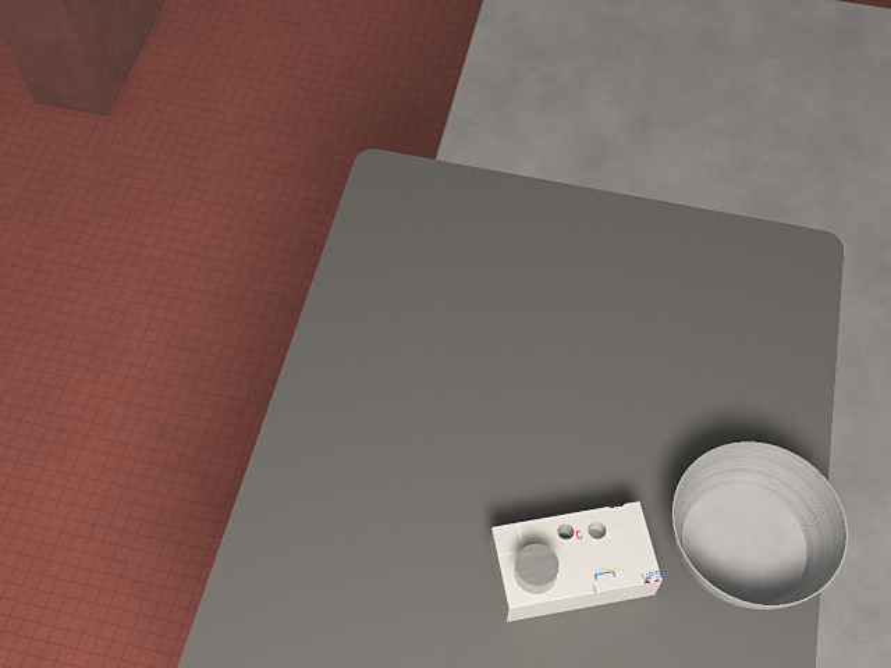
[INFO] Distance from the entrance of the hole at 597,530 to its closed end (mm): 15 millimetres
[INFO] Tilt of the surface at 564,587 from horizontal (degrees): 0°
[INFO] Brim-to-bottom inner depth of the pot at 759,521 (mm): 47 millimetres
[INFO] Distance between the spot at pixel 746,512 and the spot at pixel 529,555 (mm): 179 millimetres
